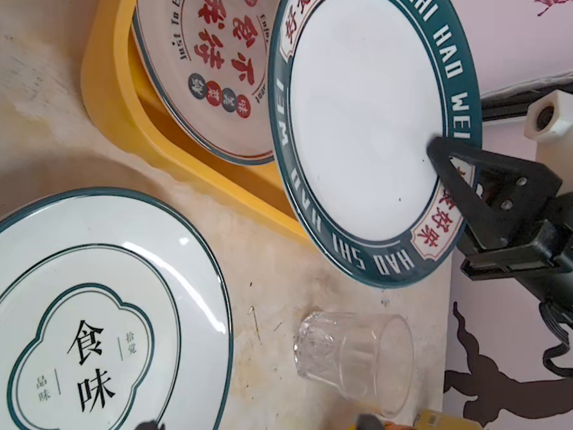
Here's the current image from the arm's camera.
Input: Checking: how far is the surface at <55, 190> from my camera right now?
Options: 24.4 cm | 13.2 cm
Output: 24.4 cm
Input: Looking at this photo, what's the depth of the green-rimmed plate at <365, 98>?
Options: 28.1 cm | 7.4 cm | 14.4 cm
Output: 28.1 cm
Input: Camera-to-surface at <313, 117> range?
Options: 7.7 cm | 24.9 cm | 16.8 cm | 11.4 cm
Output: 24.9 cm
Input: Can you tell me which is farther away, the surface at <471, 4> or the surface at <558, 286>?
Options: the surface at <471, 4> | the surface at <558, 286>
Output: the surface at <471, 4>
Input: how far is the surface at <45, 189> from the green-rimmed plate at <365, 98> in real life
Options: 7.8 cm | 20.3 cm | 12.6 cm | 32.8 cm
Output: 20.3 cm
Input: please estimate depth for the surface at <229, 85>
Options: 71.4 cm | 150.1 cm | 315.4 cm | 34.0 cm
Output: 34.0 cm
